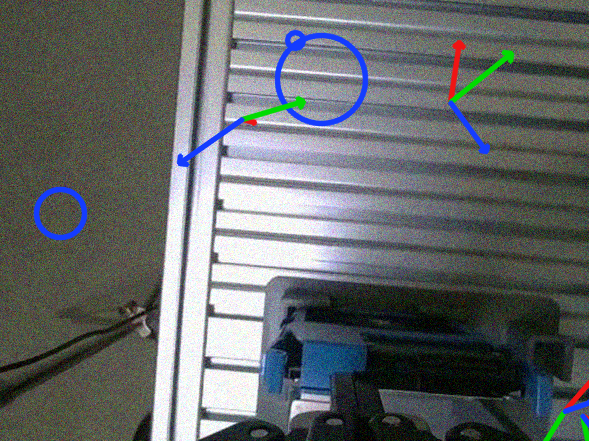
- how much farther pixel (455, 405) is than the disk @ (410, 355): 13.3 centimeters.
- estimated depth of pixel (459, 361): 18.7 centimeters.
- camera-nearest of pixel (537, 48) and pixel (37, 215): Pixel (537, 48).
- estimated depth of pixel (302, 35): 34.8 centimeters.
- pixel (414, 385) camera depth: 18.3 centimeters.
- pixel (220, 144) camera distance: 35.2 centimeters.
